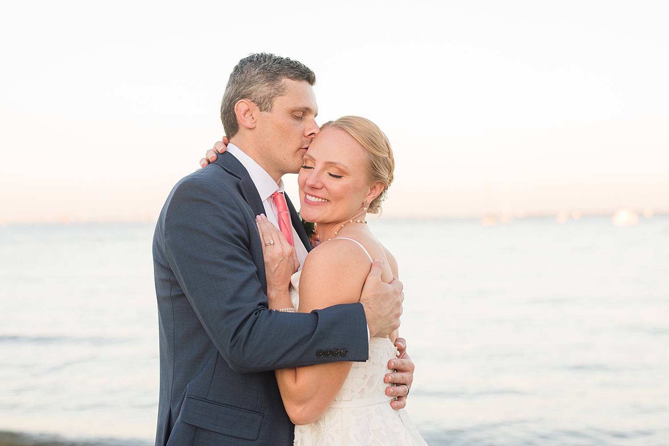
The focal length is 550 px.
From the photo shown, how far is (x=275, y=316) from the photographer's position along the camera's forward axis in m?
2.03

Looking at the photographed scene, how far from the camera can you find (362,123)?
8.29ft

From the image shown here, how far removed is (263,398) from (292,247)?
2.08 ft

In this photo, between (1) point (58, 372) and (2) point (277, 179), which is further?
(1) point (58, 372)

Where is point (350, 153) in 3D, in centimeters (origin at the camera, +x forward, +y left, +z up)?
(250, -7, 31)

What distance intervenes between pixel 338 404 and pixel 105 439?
619 cm

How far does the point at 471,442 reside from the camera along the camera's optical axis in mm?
7301

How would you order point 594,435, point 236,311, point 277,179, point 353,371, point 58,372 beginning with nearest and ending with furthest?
point 236,311 < point 353,371 < point 277,179 < point 594,435 < point 58,372

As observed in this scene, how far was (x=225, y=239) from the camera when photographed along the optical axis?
6.99 feet

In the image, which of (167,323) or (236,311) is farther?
(167,323)

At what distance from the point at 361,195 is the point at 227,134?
31.8 inches

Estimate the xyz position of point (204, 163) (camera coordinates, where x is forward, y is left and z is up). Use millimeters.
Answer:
(2693, 634, 293)

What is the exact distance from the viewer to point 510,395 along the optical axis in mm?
9461

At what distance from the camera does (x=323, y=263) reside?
2229 millimetres

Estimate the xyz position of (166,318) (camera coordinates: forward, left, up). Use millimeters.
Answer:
(2381, 727, -415)

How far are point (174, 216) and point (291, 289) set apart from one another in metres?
0.61

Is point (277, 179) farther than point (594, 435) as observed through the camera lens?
No

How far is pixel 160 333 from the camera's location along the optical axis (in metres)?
2.50

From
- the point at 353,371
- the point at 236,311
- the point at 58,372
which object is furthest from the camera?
the point at 58,372

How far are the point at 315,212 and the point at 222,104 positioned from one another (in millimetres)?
811

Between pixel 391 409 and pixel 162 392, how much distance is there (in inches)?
40.3

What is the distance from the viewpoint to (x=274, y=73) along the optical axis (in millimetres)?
2680

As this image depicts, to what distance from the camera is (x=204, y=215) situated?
2154 mm
